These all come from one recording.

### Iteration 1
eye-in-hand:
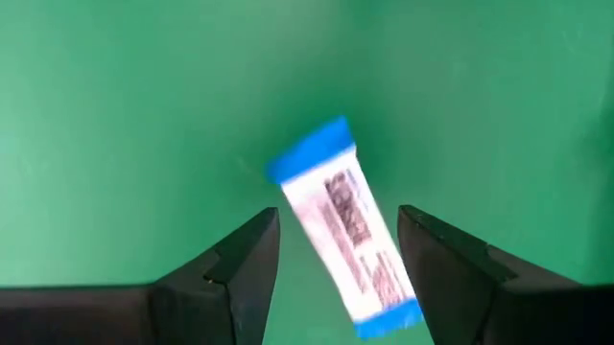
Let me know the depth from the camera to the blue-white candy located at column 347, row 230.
~0.122 m

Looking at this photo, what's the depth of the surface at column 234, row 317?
~0.063 m


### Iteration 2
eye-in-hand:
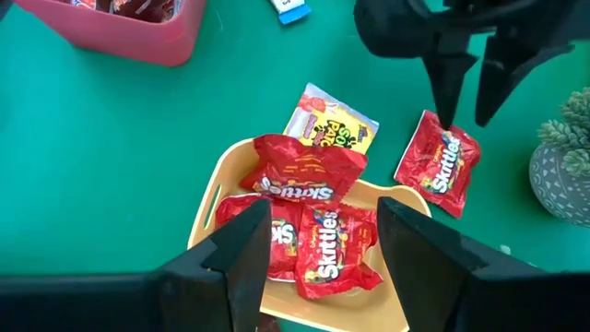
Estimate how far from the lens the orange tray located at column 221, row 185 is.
~0.208 m


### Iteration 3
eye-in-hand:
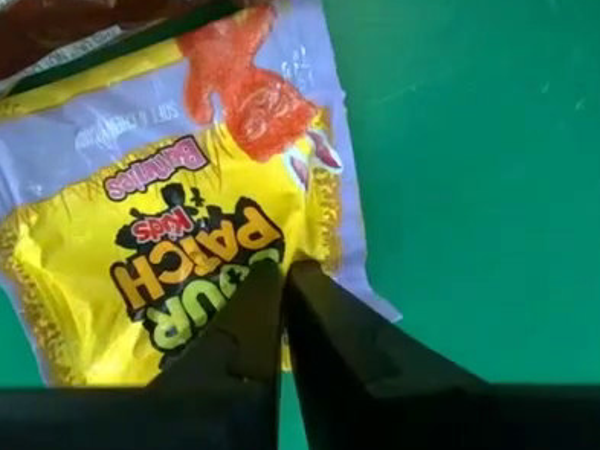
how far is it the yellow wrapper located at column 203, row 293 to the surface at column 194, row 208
~0.018 m

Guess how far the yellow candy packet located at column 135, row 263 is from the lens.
~0.097 m

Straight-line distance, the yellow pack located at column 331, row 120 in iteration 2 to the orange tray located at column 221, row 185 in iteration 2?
~0.120 m

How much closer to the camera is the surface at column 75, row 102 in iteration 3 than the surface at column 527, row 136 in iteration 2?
0.221 m


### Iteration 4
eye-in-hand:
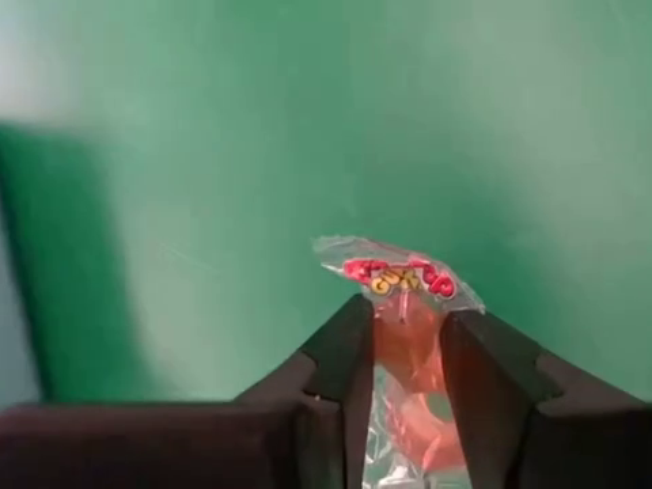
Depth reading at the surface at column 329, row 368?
~0.068 m

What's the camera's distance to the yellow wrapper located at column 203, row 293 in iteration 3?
~0.099 m

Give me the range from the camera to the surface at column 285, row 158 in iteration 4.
~0.136 m

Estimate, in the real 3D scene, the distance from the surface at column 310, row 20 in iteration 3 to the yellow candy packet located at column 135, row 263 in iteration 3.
~0.058 m

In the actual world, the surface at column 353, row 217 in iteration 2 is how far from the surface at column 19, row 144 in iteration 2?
~0.275 m

